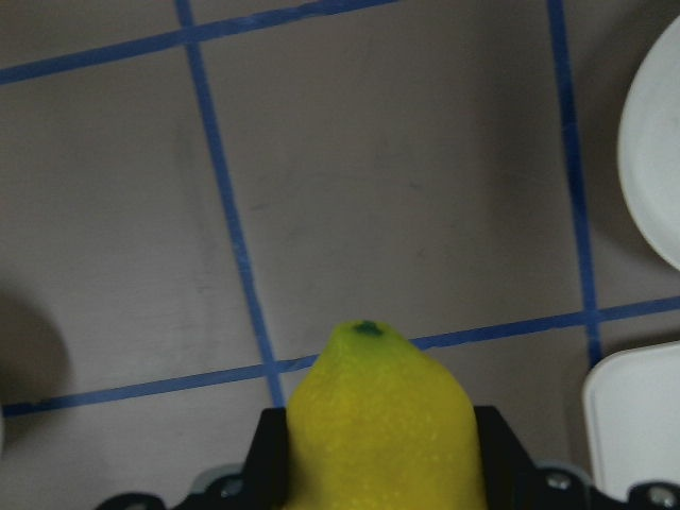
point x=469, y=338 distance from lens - 357 mm
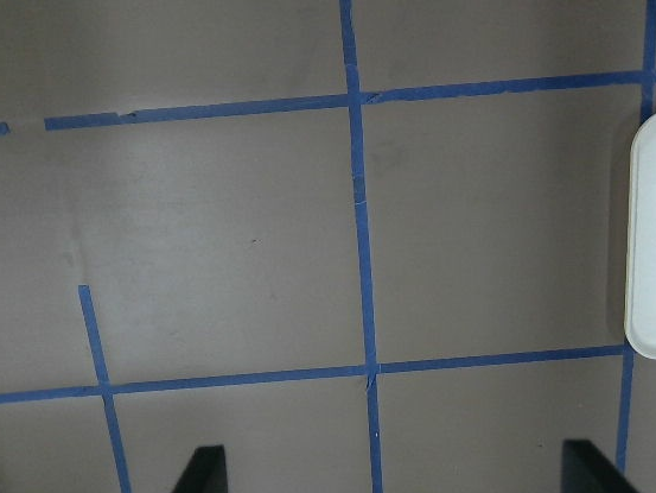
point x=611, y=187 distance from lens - 452 mm
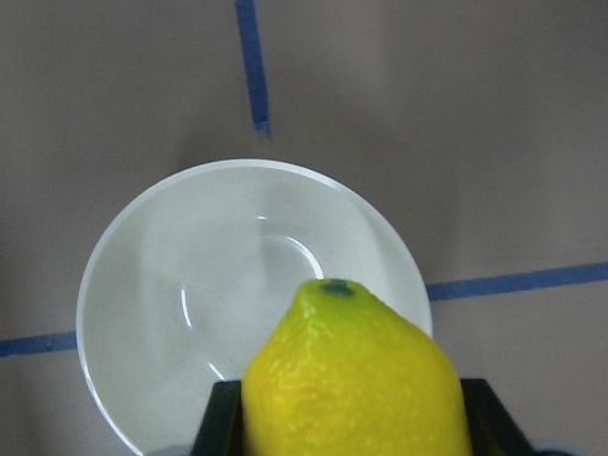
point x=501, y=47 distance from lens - 282 mm
